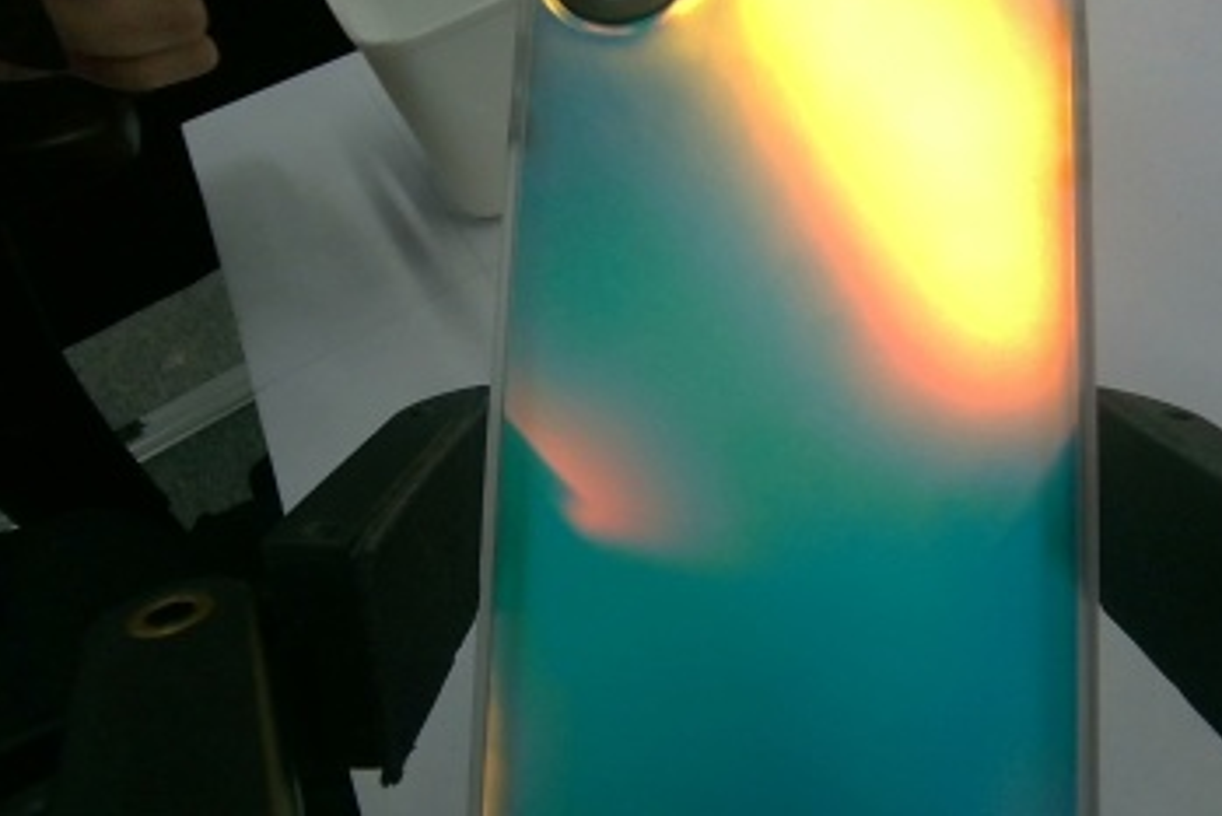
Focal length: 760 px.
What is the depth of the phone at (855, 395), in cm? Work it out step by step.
Actual span ≈ 6.4 cm
Opposite edges: (495, 395), (1094, 395)
Span in pixels = 1094 - 495 = 599 px
Depth = focal length · actual span / span in pixels = 760 · 6.4 / 599 = 8.1 cm
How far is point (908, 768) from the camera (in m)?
0.078
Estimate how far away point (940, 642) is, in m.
0.079
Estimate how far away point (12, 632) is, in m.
0.274
